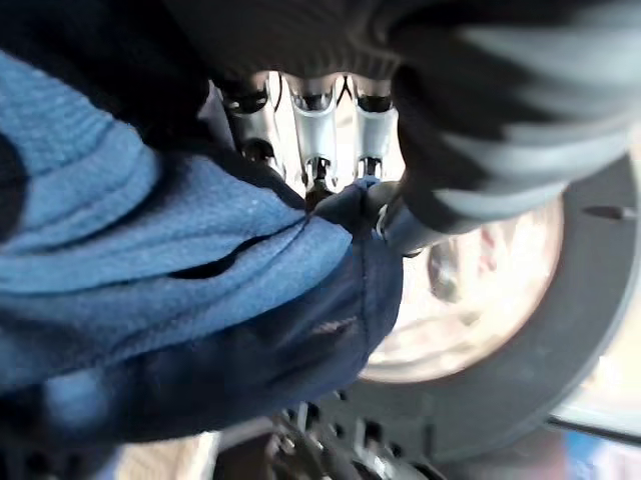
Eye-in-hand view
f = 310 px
Input: Of point 379,241 and point 81,319, which sits deeper in the scene? Use a full sentence.
Output: Of point 379,241 and point 81,319, the camera is farther from point 379,241.
Input: Of point 35,101 and point 15,451, which sits deeper in the scene? Use a full sentence.
Output: Of point 35,101 and point 15,451, the camera is farther from point 15,451.
Input: If you stretched a string from point 15,451 straight to point 81,319, how long would it be? Use a full sentence.
Output: Point 15,451 and point 81,319 are 2 in apart.
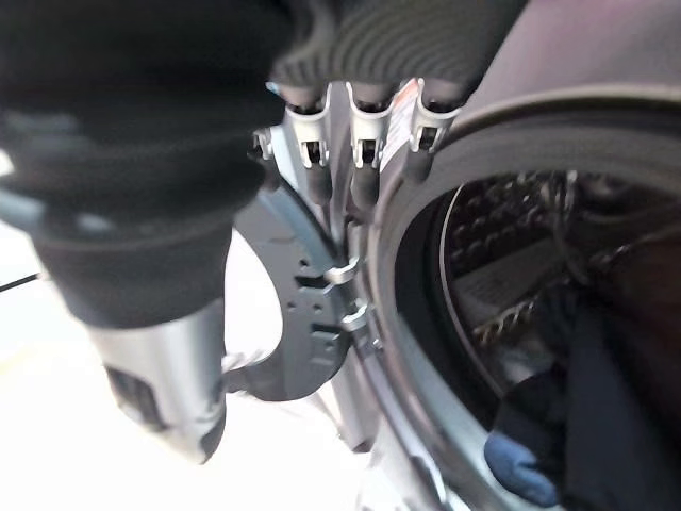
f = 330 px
Input: Of point 234,137 and point 527,464, which sits deeper in the scene? Use a full sentence.
Output: Of point 234,137 and point 527,464, the camera is farther from point 527,464.
Input: Of point 487,248 and point 379,331, which sits deeper in the scene? Use a full sentence.
Output: Of point 487,248 and point 379,331, the camera is farther from point 487,248.
Input: If you stretched a string from point 487,248 straight to point 552,455, how long would it be? Use a full sentence.
Output: Point 487,248 and point 552,455 are 13 in apart.
